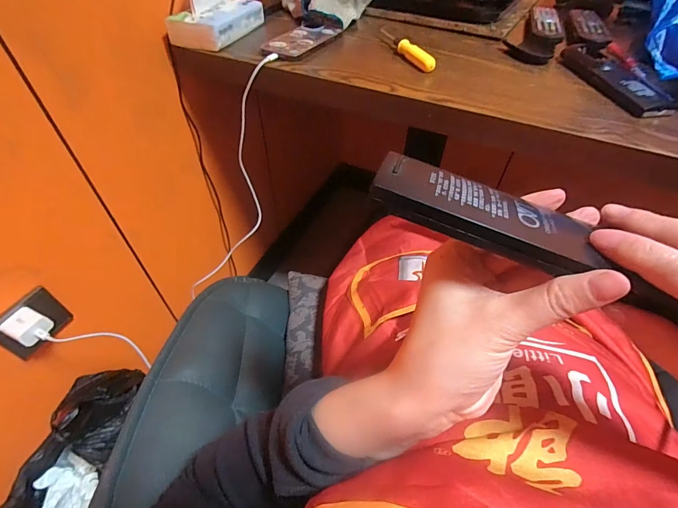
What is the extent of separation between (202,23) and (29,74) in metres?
0.228

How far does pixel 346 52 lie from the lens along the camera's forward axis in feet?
1.833

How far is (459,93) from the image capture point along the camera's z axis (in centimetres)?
46.8

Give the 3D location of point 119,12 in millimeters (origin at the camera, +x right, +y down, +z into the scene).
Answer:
(-295, -325, 478)

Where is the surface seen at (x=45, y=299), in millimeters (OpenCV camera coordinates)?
(-430, 67, 521)

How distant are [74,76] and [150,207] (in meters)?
0.247

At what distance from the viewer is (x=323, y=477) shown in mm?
198

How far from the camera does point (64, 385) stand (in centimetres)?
60.7

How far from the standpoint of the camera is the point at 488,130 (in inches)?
17.18

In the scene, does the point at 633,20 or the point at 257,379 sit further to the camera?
the point at 633,20

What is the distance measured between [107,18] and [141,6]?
57mm

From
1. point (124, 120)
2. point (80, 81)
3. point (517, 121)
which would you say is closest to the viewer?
point (517, 121)

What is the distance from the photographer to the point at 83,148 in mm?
504

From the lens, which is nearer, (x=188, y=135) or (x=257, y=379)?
(x=257, y=379)

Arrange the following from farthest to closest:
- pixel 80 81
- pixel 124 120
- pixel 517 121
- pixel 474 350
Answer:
1. pixel 124 120
2. pixel 80 81
3. pixel 517 121
4. pixel 474 350

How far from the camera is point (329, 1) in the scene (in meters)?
0.581

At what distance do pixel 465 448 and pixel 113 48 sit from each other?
2.028 feet

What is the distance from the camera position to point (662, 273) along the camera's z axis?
137 mm

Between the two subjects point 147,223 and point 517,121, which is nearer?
point 517,121

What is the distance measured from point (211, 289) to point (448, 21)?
23.67 inches

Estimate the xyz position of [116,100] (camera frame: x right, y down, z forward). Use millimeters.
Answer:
(-327, -226, 522)

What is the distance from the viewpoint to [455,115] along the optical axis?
451mm

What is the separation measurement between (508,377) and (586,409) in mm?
51
